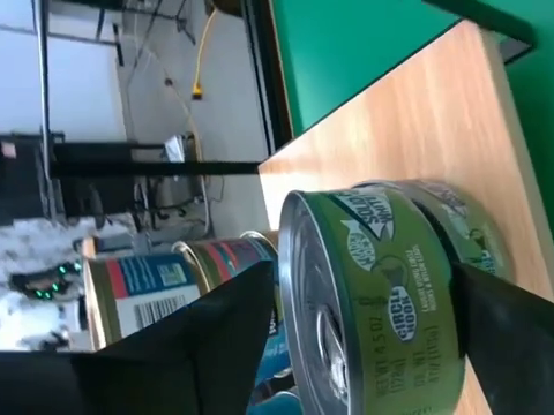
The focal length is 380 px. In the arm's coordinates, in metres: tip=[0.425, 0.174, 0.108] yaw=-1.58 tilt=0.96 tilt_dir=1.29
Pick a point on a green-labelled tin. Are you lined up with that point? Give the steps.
Green-labelled tin: pixel (392, 311)
Going straight down, the gripper lands at: (366, 276)
Gap right in the picture ≈ 0.013 m
Gap up in the picture ≈ -0.006 m
Picture right, in the arm's axes = (cos(yaw), sin(yaw)) = (cos(-1.58), sin(-1.58)) = (-0.009, -1.000)
Picture up, in the arm's axes = (-sin(yaw), cos(yaw)) = (1.000, -0.009)
Move = gap right × picture right + gap up × picture up = 0.013 × (-0.009, -1.000) + (-0.006) × (1.000, -0.009) = (-0.006, -0.013) m
Goal = tip + move = (0.425, 0.174) + (-0.006, -0.013) = (0.419, 0.161) m
Length of the move = √((-0.006)² + (-0.013)²) = 0.014 m
Lined up (within 0.02 m)? 0.014 < 0.02, so yes
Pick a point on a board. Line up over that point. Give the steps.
Board: pixel (444, 127)
Going straight down, the gripper lands at: (366, 276)
Gap right in the picture ≈ -0.022 m (measured in the arm's xy plane; from this camera angle, the point appears right of the landing spot)
Gap up in the picture ≈ 0.048 m
Picture right, in the arm's axes = (cos(yaw), sin(yaw)) = (cos(-1.58), sin(-1.58)) = (-0.009, -1.000)
Picture up, in the arm's axes = (-sin(yaw), cos(yaw)) = (1.000, -0.009)
Move = gap right × picture right + gap up × picture up = -0.022 × (-0.009, -1.000) + 0.048 × (1.000, -0.009) = (0.048, 0.022) m
Goal = tip + move = (0.425, 0.174) + (0.048, 0.022) = (0.473, 0.196) m
Length of the move = √(0.048² + 0.022²) = 0.053 m
Lined up before moving (within 0.02 m)? 0.053 ≥ 0.02, so no
